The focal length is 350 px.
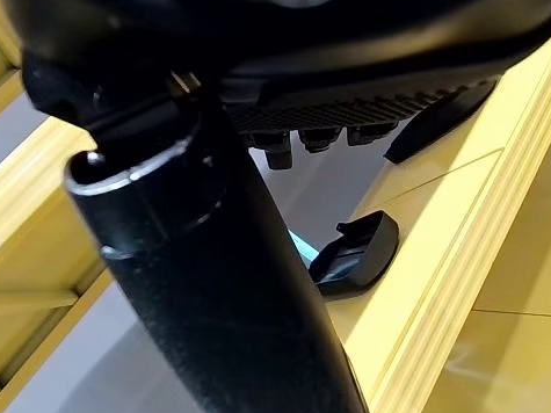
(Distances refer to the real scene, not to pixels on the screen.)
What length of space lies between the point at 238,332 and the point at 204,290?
1.1 centimetres

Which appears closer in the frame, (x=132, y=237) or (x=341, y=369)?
(x=132, y=237)

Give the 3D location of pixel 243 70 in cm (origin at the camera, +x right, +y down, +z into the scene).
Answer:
(-0.5, -2.1, 5.4)

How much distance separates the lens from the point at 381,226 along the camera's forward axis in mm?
507

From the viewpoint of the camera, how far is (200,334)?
66 mm

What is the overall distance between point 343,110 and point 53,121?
0.346 m

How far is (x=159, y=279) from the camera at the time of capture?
0.201 ft

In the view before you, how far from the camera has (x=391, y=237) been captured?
1.646 feet

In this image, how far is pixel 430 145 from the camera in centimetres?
65.7

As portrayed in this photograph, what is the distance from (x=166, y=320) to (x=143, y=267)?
0.040ft

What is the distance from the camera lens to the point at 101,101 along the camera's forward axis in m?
0.057

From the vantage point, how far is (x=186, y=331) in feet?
0.216

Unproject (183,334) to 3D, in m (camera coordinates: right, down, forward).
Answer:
(-0.017, 0.024, 0.066)

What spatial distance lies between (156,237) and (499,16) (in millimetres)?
62

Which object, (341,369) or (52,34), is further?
(341,369)

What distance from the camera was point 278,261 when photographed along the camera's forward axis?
0.068m

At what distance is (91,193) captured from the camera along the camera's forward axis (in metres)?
0.057

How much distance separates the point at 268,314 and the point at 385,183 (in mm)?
716

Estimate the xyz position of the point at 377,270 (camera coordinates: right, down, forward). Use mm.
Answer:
(139, 87, 473)

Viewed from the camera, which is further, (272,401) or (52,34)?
(272,401)

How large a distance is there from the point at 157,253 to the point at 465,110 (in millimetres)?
634
